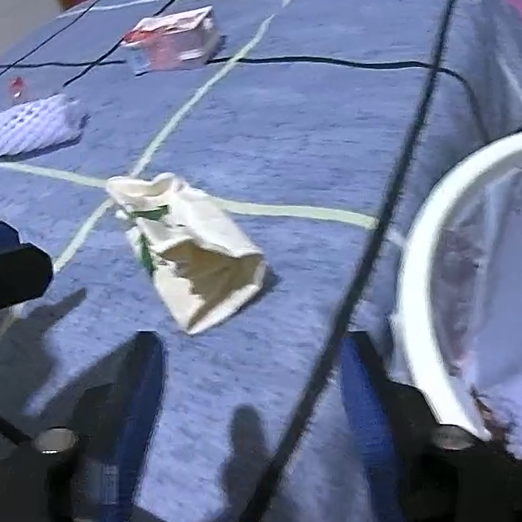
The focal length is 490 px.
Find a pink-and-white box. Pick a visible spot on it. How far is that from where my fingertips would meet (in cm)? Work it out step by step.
Where the fingertips would meet: at (252, 360), depth ≈ 12.9 cm
Pink-and-white box: at (172, 40), depth ≈ 37.8 cm
Ahead = object depth - fingertip depth = 37.8 - 12.9 = 24.9 cm
Right of the fingertips ≈ -6.2 cm
Down from the fingertips ≈ -18.6 cm
Distance = sqrt(ahead^2 + right^2 + down^2) = sqrt(24.9^2 + (-6.2)^2 + (-18.6)^2) = 31.7 cm
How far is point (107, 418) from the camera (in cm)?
8.5
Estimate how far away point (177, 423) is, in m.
0.17
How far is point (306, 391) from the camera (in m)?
0.17
